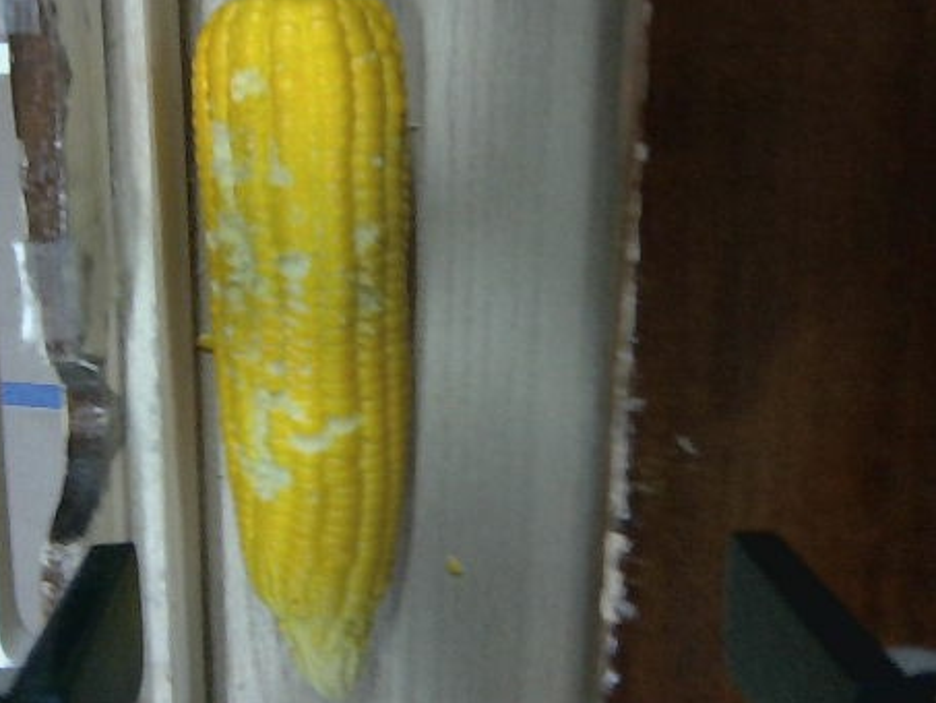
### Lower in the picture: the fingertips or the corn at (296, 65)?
The fingertips.

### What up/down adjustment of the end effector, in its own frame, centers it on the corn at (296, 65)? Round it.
8 centimeters up.

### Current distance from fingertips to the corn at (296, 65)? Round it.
11 centimeters.

